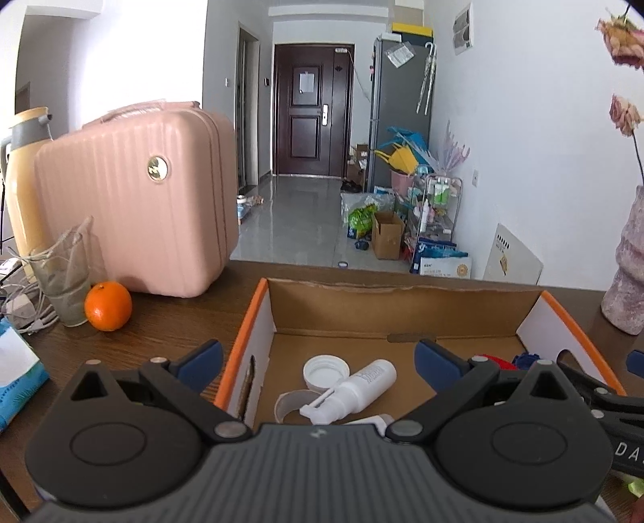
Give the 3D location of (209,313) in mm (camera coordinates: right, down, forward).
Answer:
(-136, 55, 351)

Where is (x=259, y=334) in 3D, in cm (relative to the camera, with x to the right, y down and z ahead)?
(-5.4, 5.9, 25.9)

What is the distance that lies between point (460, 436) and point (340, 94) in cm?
466.8

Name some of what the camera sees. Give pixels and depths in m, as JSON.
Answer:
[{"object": "corrugated cardboard box", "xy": [403, 310], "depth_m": 0.309}, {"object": "smooth white plastic spray bottle", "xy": [358, 388], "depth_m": 0.214}, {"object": "round white lid", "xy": [326, 368], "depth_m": 0.264}]

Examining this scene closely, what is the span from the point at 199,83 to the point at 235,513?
2747 mm

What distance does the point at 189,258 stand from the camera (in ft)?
1.073

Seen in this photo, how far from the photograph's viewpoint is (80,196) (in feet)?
0.942

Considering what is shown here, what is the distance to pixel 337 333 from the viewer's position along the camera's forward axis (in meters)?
0.323

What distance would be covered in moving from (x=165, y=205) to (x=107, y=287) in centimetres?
12.5

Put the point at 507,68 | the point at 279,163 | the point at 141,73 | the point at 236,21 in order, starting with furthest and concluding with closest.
1. the point at 279,163
2. the point at 236,21
3. the point at 141,73
4. the point at 507,68

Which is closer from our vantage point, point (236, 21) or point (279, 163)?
point (236, 21)

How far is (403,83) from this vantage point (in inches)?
91.38

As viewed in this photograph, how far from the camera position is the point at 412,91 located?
2350 millimetres

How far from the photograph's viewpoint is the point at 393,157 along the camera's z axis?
2.380m

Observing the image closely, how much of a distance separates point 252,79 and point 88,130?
12.567 feet

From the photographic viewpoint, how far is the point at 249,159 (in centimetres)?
373.2

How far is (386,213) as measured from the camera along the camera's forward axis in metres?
2.332

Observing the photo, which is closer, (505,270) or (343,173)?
(505,270)
